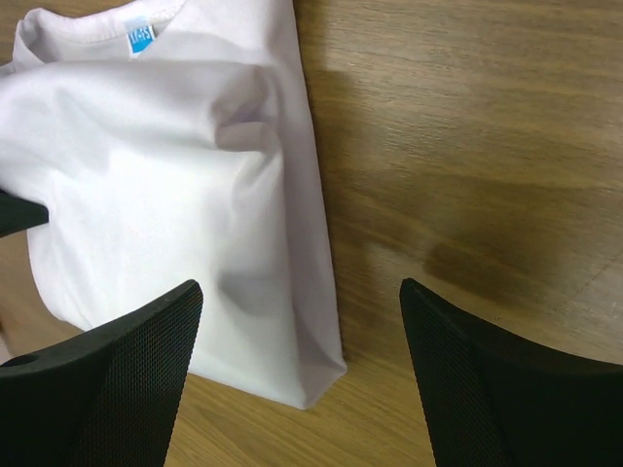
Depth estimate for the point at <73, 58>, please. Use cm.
22.8 centimeters
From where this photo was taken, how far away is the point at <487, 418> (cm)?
7.4 centimeters
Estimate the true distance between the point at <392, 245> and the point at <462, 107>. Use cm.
6.1 centimeters
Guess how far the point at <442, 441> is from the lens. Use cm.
10.1 centimeters
